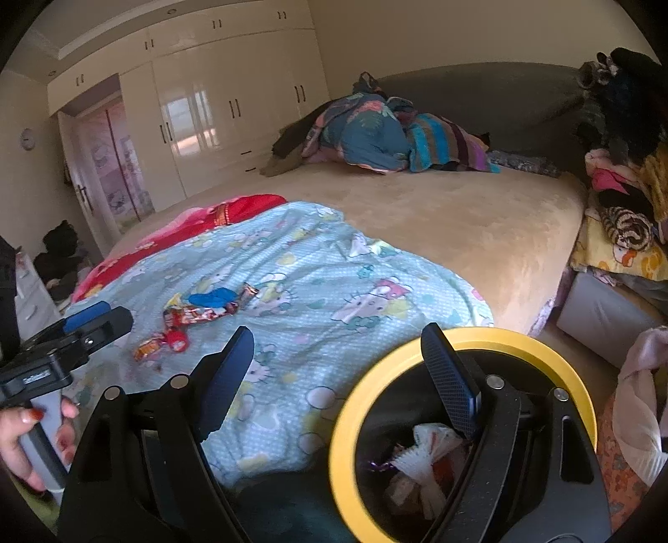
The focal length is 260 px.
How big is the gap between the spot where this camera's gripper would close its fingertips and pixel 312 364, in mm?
182

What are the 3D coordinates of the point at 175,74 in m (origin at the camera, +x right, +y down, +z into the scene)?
(-1.705, -2.061, 1.793)

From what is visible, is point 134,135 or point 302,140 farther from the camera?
point 134,135

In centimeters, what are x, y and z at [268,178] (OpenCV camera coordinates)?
(-43.0, -57.5, 158.1)

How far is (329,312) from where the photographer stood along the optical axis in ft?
1.224

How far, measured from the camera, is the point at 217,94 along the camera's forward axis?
7.063 ft

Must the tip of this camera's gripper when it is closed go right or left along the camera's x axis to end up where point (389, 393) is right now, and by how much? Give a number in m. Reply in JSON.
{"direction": "right", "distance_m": 0.061}

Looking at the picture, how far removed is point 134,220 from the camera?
2.863 metres

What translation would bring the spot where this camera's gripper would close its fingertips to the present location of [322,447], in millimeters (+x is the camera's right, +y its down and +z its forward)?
(-14, 162, 102)

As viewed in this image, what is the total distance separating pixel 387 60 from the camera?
70.08 inches

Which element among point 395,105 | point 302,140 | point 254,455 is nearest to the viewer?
point 254,455

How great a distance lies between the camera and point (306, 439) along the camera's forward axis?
0.231 metres

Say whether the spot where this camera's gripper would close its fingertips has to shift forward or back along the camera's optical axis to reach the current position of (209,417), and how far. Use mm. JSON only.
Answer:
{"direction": "back", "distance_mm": 57}

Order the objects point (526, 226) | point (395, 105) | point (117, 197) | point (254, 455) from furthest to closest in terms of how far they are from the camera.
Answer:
point (117, 197) > point (395, 105) > point (526, 226) > point (254, 455)

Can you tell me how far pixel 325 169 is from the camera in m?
1.403

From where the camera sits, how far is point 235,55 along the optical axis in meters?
2.017

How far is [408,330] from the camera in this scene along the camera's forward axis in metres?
0.318

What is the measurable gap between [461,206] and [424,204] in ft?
0.366

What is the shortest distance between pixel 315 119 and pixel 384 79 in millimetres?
932

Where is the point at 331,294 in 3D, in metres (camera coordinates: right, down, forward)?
(-0.004, 0.044, 0.401)

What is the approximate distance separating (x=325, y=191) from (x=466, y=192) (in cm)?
54.9

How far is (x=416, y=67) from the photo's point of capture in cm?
157.1

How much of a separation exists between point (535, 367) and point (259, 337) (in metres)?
0.365

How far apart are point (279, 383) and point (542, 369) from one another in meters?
0.311

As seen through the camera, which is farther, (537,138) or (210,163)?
(210,163)

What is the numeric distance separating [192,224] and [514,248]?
1.054m

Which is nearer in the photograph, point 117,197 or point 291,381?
point 291,381
